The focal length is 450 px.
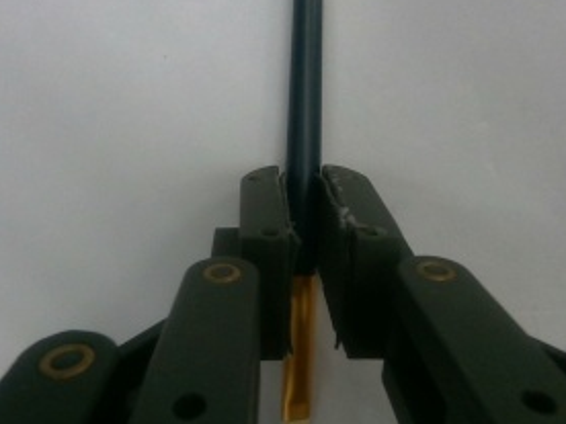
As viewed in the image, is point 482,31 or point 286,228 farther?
point 482,31

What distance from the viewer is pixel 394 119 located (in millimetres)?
108

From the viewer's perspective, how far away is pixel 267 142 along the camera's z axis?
10.9cm

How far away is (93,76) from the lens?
0.108 meters

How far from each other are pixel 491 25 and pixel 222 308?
93 mm

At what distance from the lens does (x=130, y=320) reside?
110mm

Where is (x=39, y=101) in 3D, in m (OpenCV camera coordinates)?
(-0.060, -0.027, 0.108)

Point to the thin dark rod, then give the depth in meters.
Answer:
(306, 87), 0.106 meters

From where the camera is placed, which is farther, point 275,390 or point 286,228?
point 275,390

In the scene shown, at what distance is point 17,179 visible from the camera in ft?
0.358

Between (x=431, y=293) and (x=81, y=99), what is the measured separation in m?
0.092

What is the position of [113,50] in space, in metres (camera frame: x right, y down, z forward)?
(-0.041, -0.040, 0.108)

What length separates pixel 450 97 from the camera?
0.356 feet

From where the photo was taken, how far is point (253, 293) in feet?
0.221

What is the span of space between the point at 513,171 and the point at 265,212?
65mm

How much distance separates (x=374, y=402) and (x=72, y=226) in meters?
0.087

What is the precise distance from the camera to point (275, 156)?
0.351 ft
